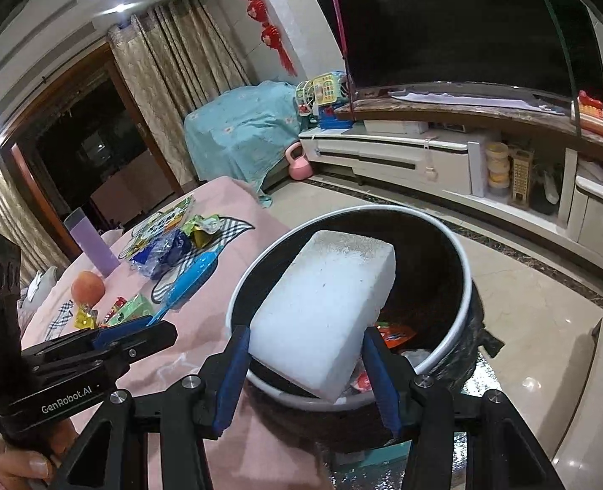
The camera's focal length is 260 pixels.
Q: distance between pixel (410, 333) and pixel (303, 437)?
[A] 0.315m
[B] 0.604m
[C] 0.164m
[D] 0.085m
C

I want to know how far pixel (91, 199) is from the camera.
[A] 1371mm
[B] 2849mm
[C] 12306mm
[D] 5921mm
B

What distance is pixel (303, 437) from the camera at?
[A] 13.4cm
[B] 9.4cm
A

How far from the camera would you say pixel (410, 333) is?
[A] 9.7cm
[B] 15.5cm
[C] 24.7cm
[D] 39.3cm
C

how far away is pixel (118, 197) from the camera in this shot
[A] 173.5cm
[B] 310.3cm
B

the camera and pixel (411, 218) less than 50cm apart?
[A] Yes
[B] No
A

